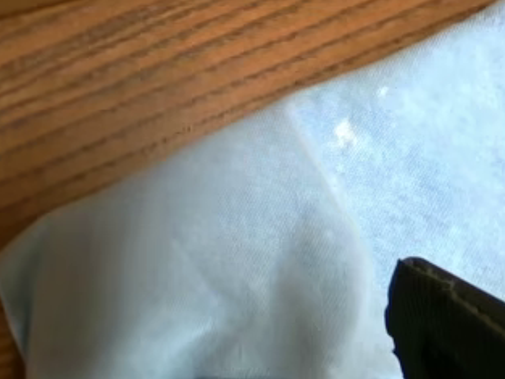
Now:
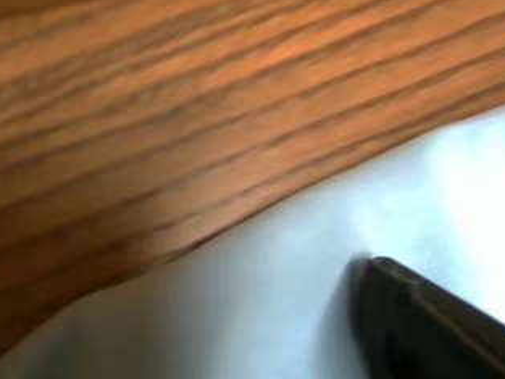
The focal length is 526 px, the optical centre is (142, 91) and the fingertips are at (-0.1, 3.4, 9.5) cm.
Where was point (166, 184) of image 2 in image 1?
[111, 136]
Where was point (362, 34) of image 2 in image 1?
[254, 24]
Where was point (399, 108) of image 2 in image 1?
[276, 78]
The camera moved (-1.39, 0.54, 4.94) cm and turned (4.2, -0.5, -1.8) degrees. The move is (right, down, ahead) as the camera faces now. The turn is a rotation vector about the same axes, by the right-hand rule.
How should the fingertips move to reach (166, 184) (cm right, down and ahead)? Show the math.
Match in image 1: (111, 136)
Lens distortion: small
Corrected for the turn = (111, 136) rotated by (-4.2, 0.5, 1.8) degrees = (113, 174)
Shift in x = 113 − 166 = -53 px
Pixels from centre = 113 − 142 = -29 px
Depth = (focal length × move right − pixels from centre × move ahead) ÷ shift = (526 × (-1.39) − (-29) × 4.94) ÷ (-53) = (-731.14 − (-143.26)) ÷ (-53) = -587.88 ÷ (-53) = 11.1 cm
Right of the camera = (x − centre x) × depth ÷ focal length = (166 − 142) × 11.1 ÷ 526 = 0.5 cm
Down from the camera = (y − centre y) × depth ÷ focal length = (184 − 91) × 11.1 ÷ 526 = 2.0 cm
From the fingertips = (right, down, depth) − fingertips = (0.5, 2.0, 11.1) − (-0.1, 3.4, 9.5) = (0.6, -1.4, 1.6) cm
Between the fingers? no
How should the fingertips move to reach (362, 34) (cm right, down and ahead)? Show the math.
Match in image 1: (254, 24)
Lens distortion: small
Corrected for the turn = (254, 24) rotated by (-4.2, 0.5, 1.8) degrees = (260, 66)
Shift in x = 260 − 362 = -102 px
Pixels from centre = 260 − 142 = 118 px
Depth = (focal length × move right − pixels from centre × move ahead) ÷ shift = (526 × (-1.39) − 118 × 4.94) ÷ (-102) = (-731.14 − 582.92) ÷ (-102) = -1314.06 ÷ (-102) = 12.9 cm
Right of the camera = (x − centre x) × depth ÷ focal length = (362 − 142) × 12.9 ÷ 526 = 5.4 cm
Down from the camera = (y − centre y) × depth ÷ focal length = (34 − 91) × 12.9 ÷ 526 = -1.4 cm
From the fingertips = (right, down, depth) − fingertips = (5.4, -1.4, 12.9) − (-0.1, 3.4, 9.5) = (5.5, -4.8, 3.4) cm
Between the fingers? no
